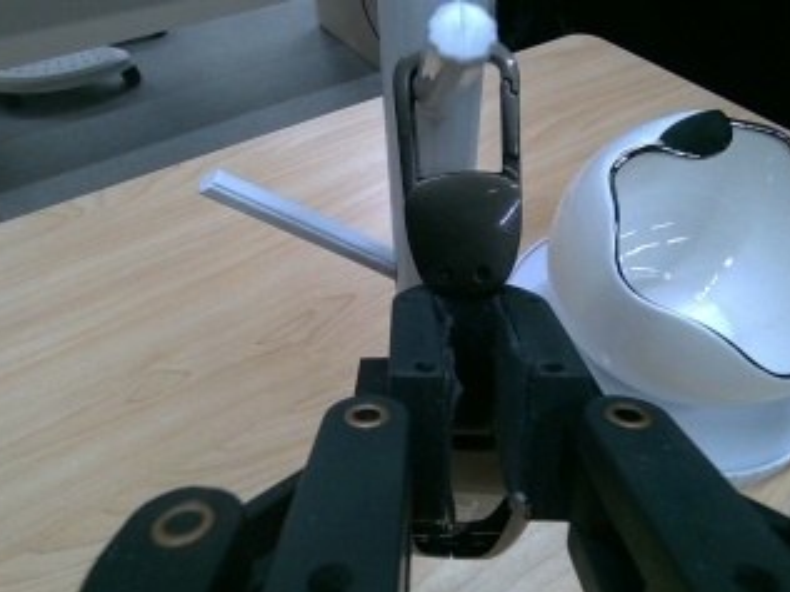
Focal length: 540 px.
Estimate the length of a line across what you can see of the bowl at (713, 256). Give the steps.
True span ≈ 12.1 cm
Edge pixels: (712, 111), (712, 403)
Apparent span = 403 − 111 = 292 px
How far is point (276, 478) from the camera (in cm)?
24.5
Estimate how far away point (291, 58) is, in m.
1.69
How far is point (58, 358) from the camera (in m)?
0.29
